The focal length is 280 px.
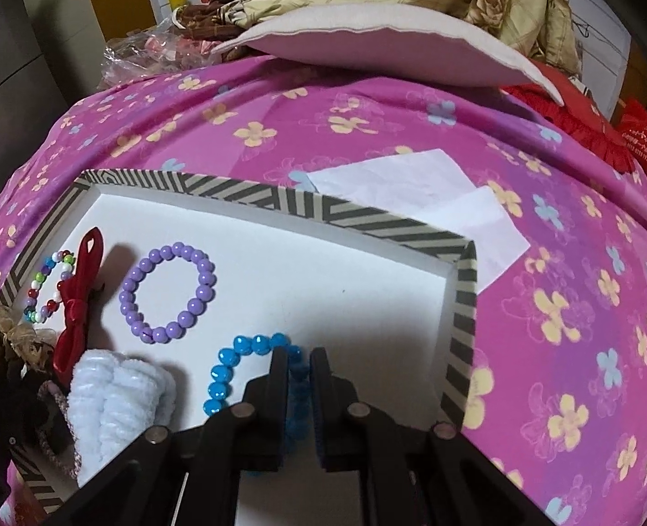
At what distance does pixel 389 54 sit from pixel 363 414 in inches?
13.88

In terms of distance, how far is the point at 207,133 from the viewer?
26.1 centimetres

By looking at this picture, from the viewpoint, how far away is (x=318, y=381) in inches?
3.46

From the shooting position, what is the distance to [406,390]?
12.2 centimetres

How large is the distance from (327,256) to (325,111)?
0.196m

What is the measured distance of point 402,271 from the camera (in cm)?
15.8

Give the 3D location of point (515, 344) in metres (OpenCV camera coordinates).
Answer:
(0.118, 0.046, 0.135)

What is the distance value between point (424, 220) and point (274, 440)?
0.534 ft

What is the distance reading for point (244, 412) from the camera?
0.068 m

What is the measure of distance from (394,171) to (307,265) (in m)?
0.115

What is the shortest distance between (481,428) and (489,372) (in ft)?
0.103

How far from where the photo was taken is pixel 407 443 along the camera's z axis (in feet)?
0.205

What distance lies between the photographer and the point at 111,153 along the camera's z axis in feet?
0.861

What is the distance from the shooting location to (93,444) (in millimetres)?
70

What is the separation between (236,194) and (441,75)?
0.313 meters

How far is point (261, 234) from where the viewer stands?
0.573 ft

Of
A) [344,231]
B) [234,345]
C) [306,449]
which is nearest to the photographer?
[306,449]

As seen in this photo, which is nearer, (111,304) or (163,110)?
(111,304)

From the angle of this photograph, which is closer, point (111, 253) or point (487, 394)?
point (487, 394)

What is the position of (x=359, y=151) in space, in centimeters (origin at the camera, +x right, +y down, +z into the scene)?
(3.3, -9.8, 23.1)

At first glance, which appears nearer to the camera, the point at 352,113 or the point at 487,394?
the point at 487,394

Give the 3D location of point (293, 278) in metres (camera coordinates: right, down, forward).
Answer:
(-0.017, 0.009, 0.157)

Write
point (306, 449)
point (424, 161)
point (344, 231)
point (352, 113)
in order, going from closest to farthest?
1. point (306, 449)
2. point (344, 231)
3. point (424, 161)
4. point (352, 113)
